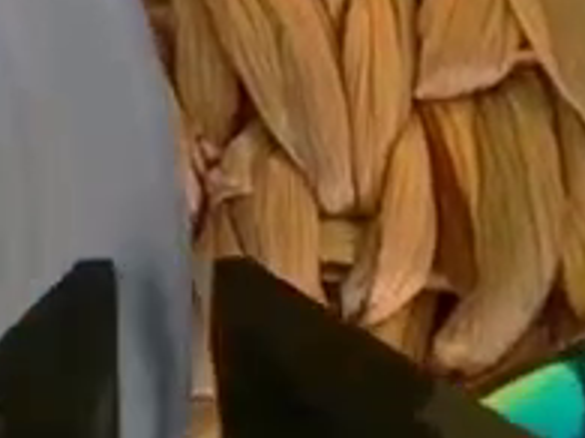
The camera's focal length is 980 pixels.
> Say how far the surface at (52, 73) is from the surface at (460, 229).
54 mm
> depth of the surface at (274, 166)
125 mm
> How far from the camera would you say the surface at (571, 28) is?
116 mm
> What depth does the camera see the surface at (91, 226) at?
123 mm
> How far away does the surface at (568, 85) sit from the point where this was shot?
118 mm
